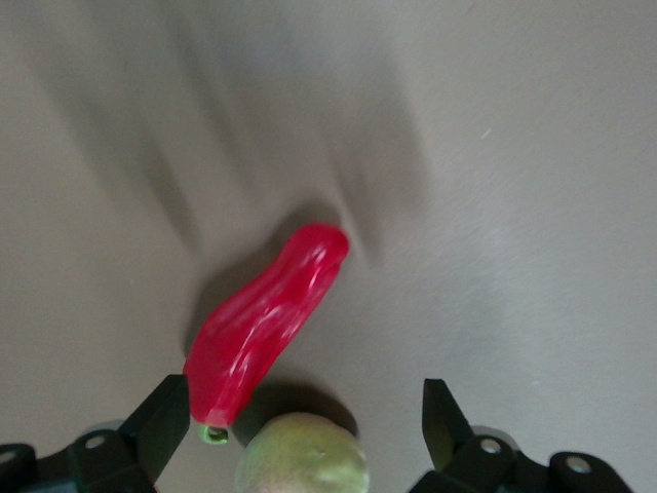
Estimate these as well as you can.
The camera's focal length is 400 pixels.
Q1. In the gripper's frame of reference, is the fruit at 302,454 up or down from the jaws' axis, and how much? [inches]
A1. Down by 2 inches.

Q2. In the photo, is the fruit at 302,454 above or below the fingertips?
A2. Below.

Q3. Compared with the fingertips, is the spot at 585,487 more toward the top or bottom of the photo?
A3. Bottom.

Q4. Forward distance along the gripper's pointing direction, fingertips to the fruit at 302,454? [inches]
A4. 2 inches.

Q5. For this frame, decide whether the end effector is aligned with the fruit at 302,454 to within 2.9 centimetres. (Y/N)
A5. N.

